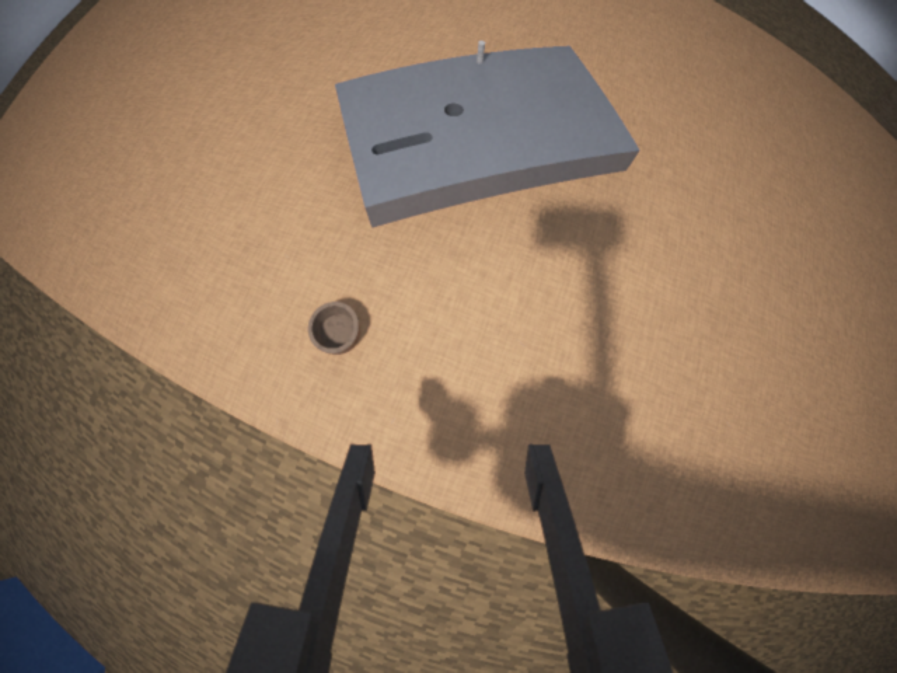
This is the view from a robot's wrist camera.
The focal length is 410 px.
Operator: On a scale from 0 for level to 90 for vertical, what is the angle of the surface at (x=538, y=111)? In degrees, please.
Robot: 0°.
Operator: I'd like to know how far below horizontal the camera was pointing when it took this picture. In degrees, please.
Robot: 78°.
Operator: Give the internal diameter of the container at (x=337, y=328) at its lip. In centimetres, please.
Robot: 2.6 cm.
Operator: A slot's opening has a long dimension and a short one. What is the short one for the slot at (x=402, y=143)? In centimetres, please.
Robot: 0.9 cm.
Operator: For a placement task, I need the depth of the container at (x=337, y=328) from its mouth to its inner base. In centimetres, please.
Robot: 1.4 cm.
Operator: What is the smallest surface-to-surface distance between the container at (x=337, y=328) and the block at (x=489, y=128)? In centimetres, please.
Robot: 5.9 cm.
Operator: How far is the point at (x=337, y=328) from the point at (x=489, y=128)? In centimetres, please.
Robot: 16.8 cm.
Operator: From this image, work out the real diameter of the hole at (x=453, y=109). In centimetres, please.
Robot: 1.4 cm.
